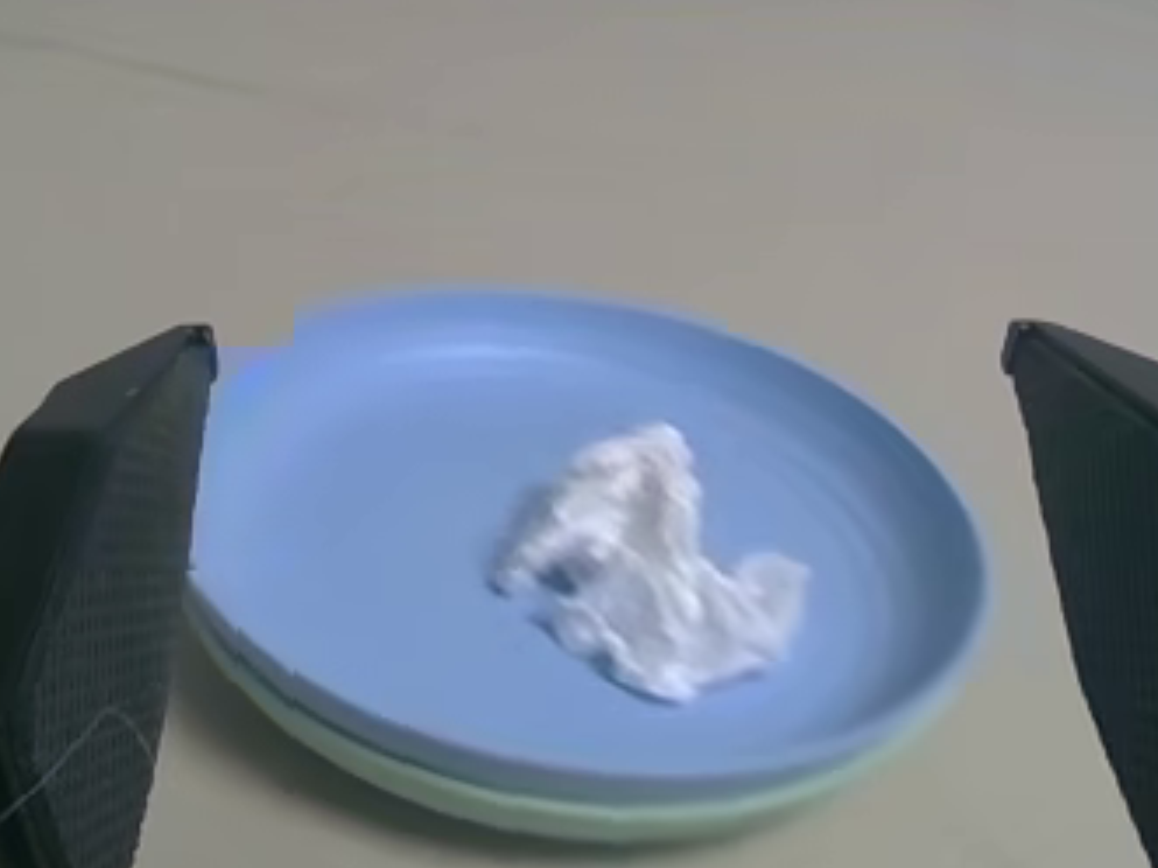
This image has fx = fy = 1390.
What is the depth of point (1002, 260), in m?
0.588
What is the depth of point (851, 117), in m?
0.715
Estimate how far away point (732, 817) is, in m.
0.274
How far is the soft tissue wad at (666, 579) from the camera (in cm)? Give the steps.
Physical size ≈ 6.6 cm
Edge pixels: (557, 481), (763, 666)
Size in pixels = √((763 - 557)² + (666 - 481)²) = 277 px
Distance from the camera = focal length · physical size / size in pixels = 1390 · 6.6 / 277 = 33.1 cm
